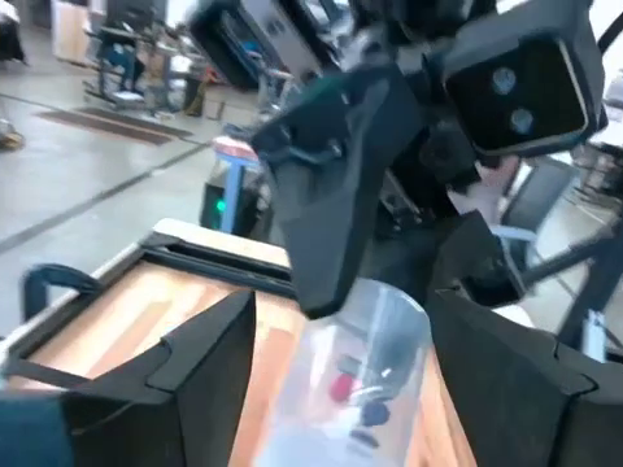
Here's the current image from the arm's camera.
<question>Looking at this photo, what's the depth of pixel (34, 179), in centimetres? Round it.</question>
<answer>In this image, the depth of pixel (34, 179) is roughly 290 cm.</answer>
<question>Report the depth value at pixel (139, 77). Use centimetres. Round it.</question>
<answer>In this image, the depth of pixel (139, 77) is roughly 517 cm.</answer>
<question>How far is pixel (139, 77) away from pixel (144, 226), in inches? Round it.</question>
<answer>The distance from pixel (139, 77) to pixel (144, 226) is 131 in.</answer>
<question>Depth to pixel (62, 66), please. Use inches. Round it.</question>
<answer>Pixel (62, 66) has a depth from the camera of 227 in.</answer>
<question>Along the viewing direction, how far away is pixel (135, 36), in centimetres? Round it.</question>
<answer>The camera is separated from pixel (135, 36) by 499 cm.</answer>
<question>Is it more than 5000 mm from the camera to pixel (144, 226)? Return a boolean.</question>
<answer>false</answer>
